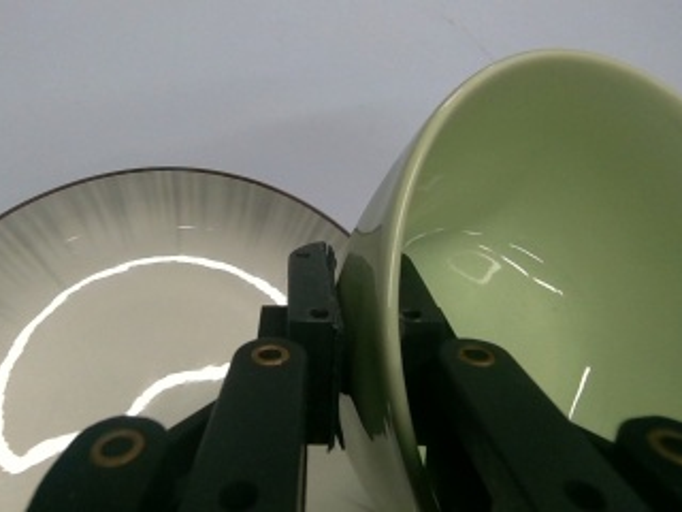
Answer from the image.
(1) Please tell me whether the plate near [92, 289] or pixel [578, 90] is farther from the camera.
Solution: The plate near [92, 289]
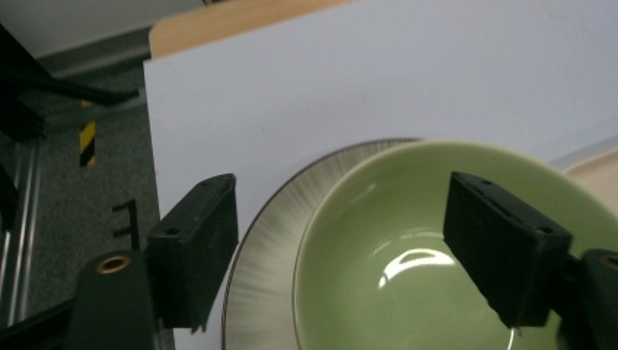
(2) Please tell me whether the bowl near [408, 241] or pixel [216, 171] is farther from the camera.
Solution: Pixel [216, 171]
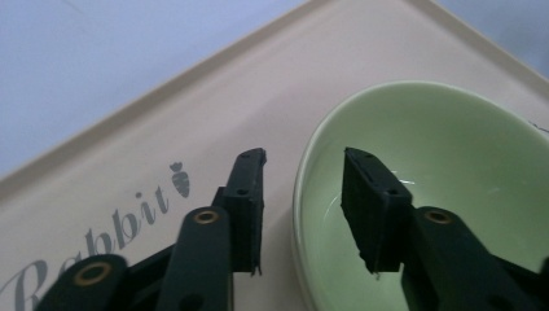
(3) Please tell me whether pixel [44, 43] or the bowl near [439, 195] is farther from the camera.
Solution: Pixel [44, 43]
